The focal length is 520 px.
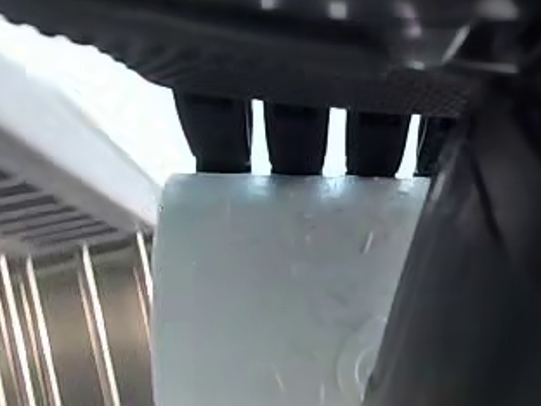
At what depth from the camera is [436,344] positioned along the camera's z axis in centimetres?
6.1

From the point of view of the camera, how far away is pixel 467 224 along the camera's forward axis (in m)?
0.06

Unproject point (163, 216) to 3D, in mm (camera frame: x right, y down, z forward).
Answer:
(-21, 3, 114)

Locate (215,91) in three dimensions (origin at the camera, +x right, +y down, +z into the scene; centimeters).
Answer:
(-0.8, -1.7, 8.5)

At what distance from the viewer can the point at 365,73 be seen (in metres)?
0.06

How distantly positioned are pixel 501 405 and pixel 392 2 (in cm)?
4.5

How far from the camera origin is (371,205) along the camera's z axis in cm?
11.1

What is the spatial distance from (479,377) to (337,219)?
5.9 centimetres

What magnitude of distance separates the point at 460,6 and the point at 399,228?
0.211 feet

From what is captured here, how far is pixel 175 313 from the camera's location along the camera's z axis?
0.11 m

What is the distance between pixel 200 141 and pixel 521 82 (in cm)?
7.6

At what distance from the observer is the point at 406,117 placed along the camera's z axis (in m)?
0.11

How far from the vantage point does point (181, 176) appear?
11.8 cm

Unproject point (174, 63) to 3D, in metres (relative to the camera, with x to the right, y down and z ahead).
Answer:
(-0.012, -0.018, 0.073)

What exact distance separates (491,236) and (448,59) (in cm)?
2.0

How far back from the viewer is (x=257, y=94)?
0.09m

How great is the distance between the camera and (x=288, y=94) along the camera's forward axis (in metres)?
0.08
